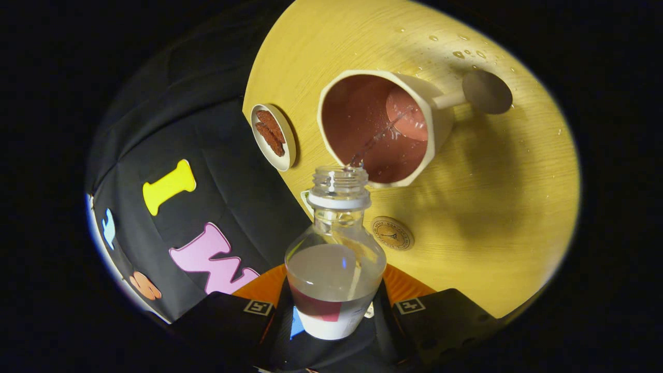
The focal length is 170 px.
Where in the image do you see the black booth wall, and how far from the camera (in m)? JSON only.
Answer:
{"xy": [207, 155], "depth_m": 0.579}

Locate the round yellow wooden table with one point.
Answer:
(491,206)

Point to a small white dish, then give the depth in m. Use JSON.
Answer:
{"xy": [273, 137], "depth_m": 0.412}

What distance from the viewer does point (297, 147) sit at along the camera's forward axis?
0.40 m

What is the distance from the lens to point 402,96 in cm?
13.8

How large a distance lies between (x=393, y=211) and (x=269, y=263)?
21.72 inches

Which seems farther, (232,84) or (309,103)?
(232,84)

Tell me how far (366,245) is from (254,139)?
2.564 ft

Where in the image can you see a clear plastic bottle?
[335,258]

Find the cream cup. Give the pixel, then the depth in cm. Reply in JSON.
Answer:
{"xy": [381, 127], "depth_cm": 16.4}

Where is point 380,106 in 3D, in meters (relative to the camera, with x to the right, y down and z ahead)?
(0.048, -0.105, 0.152)

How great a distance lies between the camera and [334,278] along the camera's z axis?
7.9 centimetres

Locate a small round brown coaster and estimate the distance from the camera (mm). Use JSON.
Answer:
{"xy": [391, 233], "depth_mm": 315}

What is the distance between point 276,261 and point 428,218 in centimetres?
59.2

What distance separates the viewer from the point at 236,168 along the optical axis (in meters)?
0.63

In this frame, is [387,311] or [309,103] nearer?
[387,311]

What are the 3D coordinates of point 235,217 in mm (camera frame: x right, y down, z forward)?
(-392, 110, 582)

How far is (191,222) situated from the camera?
49.3 centimetres

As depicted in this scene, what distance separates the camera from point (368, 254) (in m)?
0.09

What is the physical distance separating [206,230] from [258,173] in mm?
356

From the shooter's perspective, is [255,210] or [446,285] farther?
[255,210]

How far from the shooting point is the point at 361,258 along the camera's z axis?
3.33 inches

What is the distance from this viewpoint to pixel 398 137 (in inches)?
6.55
